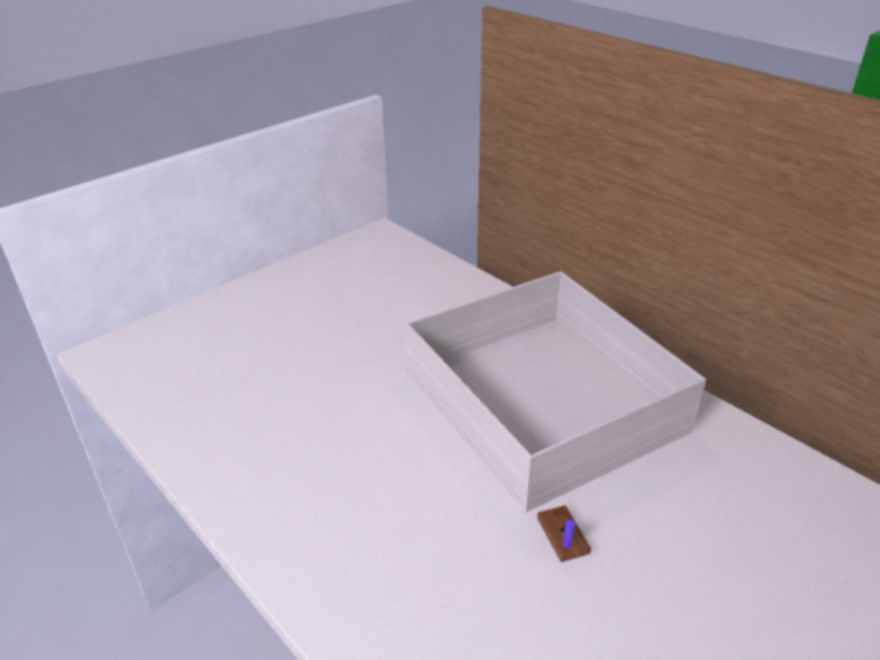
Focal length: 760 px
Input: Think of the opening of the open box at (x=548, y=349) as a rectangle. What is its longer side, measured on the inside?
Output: 32 cm
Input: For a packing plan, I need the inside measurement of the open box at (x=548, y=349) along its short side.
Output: 29 cm
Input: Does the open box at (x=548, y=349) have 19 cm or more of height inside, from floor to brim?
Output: nope
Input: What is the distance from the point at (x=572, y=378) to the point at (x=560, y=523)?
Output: 30 cm
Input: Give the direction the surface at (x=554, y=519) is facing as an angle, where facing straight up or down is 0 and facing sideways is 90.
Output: 6 deg
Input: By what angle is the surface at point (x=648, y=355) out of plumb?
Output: 0 deg
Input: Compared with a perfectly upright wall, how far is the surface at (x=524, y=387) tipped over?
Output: 90 deg
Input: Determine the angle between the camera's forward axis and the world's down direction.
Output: 54 deg
